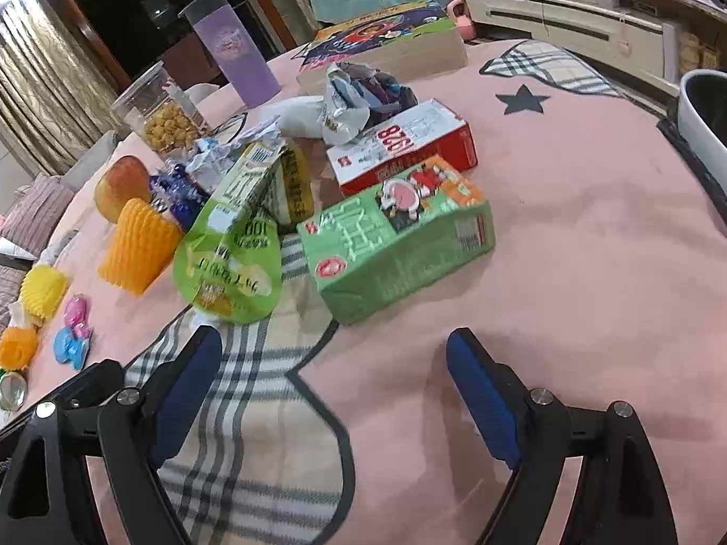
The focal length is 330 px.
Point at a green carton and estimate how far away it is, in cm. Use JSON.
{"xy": [399, 238], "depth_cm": 13.3}
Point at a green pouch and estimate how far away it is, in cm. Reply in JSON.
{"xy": [230, 270], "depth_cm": 17.9}
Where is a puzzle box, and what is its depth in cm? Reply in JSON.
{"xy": [383, 38], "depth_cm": 29.3}
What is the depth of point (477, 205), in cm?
12.9
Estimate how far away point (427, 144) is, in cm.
17.4
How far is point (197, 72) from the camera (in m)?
3.18
